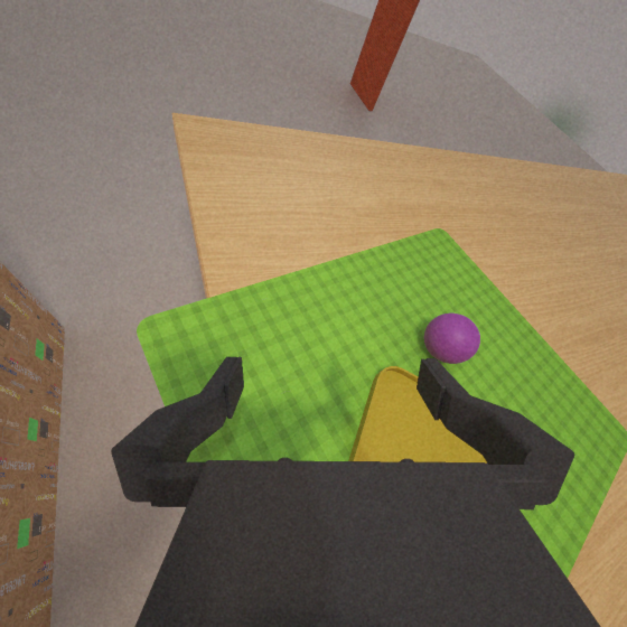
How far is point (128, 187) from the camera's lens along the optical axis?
3.615 ft

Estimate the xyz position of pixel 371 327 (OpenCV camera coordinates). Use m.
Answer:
(0.067, 0.016, 0.326)

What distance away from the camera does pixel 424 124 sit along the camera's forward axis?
233.8 centimetres

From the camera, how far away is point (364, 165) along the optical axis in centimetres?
50.6

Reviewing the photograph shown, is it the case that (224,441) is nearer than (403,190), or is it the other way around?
(224,441)

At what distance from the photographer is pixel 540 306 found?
449 millimetres

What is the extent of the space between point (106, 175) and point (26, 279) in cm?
52.3

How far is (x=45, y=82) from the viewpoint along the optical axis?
1257 millimetres

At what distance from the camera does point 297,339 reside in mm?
289

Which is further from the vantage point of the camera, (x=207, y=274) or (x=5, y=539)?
(x=5, y=539)

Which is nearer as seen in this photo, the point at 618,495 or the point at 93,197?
the point at 618,495

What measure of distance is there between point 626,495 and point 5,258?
1423mm

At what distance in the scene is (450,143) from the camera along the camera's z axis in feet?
7.54

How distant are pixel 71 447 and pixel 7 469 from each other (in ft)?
0.65

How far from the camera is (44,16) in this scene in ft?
4.94

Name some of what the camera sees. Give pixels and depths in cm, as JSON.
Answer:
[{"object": "ball", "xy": [451, 338], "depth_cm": 29.0}]

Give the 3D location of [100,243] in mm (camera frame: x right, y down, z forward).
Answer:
(-722, -237, 949)

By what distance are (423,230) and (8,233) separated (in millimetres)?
1212
